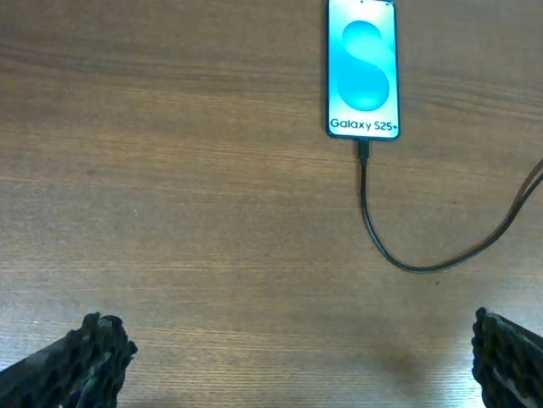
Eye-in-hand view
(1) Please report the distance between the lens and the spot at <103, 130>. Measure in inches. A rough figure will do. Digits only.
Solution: 14
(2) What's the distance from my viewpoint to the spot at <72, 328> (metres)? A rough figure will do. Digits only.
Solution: 0.32
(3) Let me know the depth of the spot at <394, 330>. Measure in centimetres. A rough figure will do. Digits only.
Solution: 34
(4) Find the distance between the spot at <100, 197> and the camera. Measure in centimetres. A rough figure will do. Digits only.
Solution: 34
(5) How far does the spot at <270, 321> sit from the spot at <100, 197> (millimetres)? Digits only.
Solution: 188
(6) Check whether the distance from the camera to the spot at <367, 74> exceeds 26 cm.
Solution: Yes
